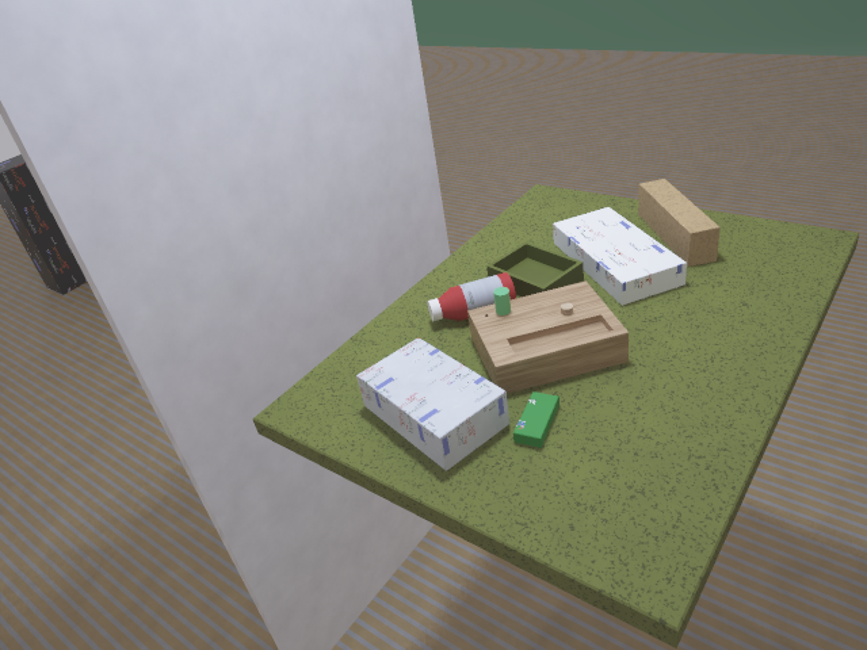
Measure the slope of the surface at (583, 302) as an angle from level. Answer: 0°
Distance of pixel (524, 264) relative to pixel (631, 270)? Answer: 17.6 cm
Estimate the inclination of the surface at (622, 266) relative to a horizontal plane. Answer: 0°
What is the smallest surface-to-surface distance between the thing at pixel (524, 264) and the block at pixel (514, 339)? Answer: 2.8 cm
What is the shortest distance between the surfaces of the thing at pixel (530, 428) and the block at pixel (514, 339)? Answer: 2.4 cm
